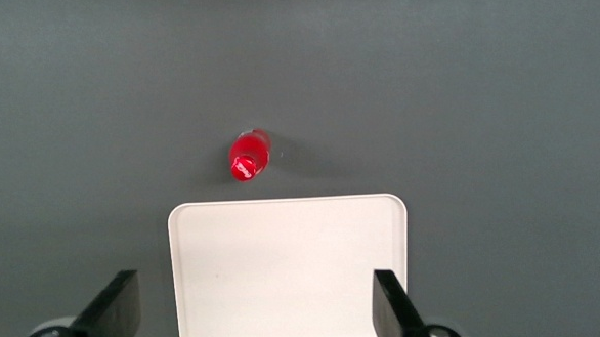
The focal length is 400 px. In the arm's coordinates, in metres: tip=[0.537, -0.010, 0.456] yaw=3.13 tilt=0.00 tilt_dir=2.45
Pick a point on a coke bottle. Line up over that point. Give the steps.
Coke bottle: at (250, 156)
Going straight down, the gripper lands at: (271, 137)
Error right in the picture: about -0.024 m
Error up in the picture: about -0.004 m
Picture right, in the arm's axes = (cos(yaw), sin(yaw)) = (cos(3.13), sin(3.13)) = (-1.000, 0.012)
Picture up, in the arm's axes = (-sin(yaw), cos(yaw)) = (-0.012, -1.000)
Move = error right * picture right + error up * picture up = -0.024 * (-1.000, 0.012) + (-0.004) * (-0.012, -1.000) = (0.024, 0.004) m
Target = tip + move = (0.537, -0.010) + (0.024, 0.004) = (0.561, -0.006) m
Distance to move = sqrt(0.024^2 + 0.004^2) = 0.024 m
Lined up before the move (within 0.02 m)? 0.024 >= 0.02, so no
